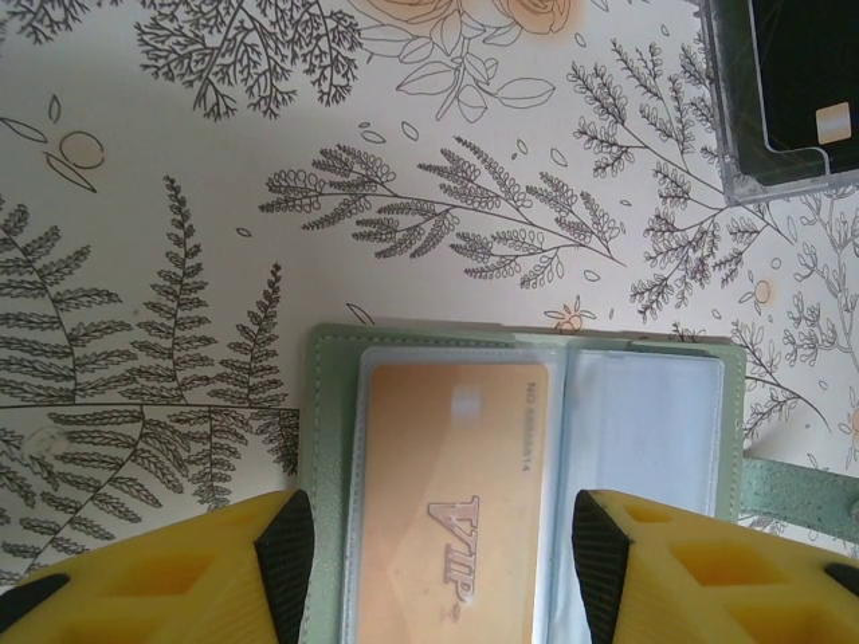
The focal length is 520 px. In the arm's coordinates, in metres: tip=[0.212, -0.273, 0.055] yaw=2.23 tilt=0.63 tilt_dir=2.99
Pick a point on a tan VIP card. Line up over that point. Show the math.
Tan VIP card: pixel (454, 430)
Going straight down, the gripper lands at: (372, 462)
Gap right in the image ≈ 0.023 m
Gap up in the image ≈ 0.005 m
Image right, in the arm's axes = (cos(yaw), sin(yaw)) = (cos(2.23), sin(2.23)) = (-0.612, 0.790)
Image up, in the arm's axes = (-sin(yaw), cos(yaw)) = (-0.790, -0.612)
Move = gap right × image right + gap up × image up = 0.023 × (-0.612, 0.790) + 0.005 × (-0.790, -0.612) = (-0.018, 0.015) m
Target = tip + move = (0.212, -0.273) + (-0.018, 0.015) = (0.194, -0.258) m
Distance to move = √((-0.018)² + 0.015²) = 0.023 m
Lined up to begin with (within 0.02 m)? 0.023 ≥ 0.02, so no
